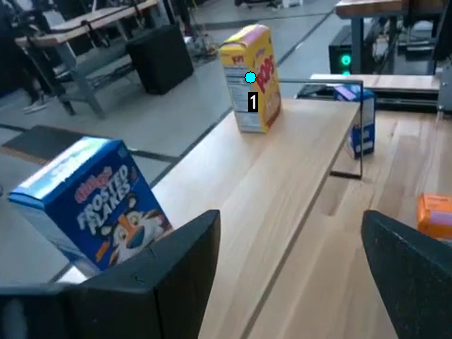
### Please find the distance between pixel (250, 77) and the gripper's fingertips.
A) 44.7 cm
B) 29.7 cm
B) 29.7 cm

